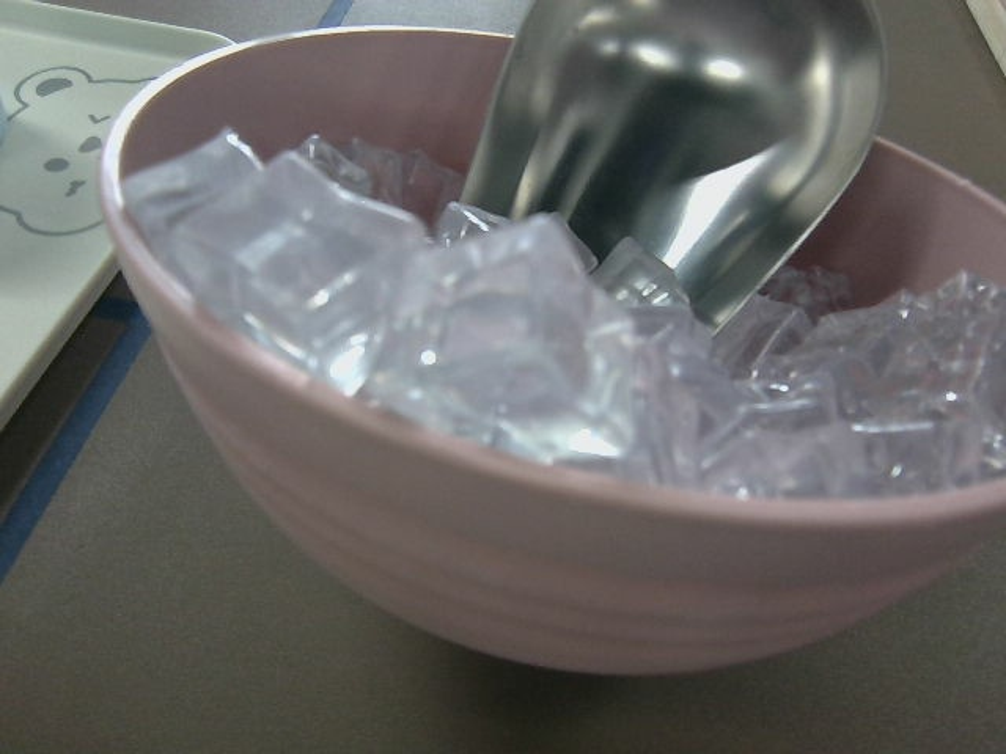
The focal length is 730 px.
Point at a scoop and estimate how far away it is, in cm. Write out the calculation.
Pixel: (720, 157)
Edges: (522, 27), (843, 189)
Size in pixels = √((843 - 522)² + (189 - 27)²) = 360 px
Physical size ≈ 9.4 cm
Depth = focal length × physical size / size in pixels = 730 × 9.4 / 360 = 19.1 cm
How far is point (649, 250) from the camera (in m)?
0.191
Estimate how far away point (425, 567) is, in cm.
10.8
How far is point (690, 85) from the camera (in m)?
0.178
